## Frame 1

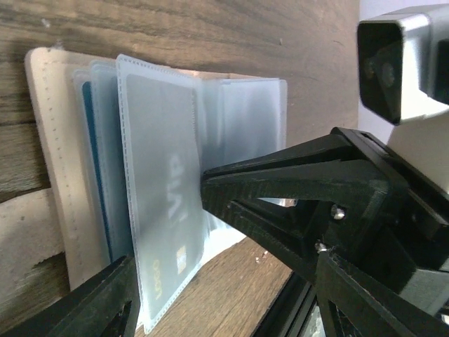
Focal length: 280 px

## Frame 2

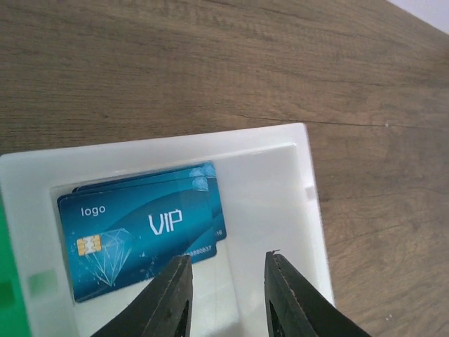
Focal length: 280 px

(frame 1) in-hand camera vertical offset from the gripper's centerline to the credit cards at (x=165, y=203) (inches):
up 0.5
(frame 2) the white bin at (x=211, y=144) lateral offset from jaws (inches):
left 0.3
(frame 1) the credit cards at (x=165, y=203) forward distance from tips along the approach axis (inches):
0.9
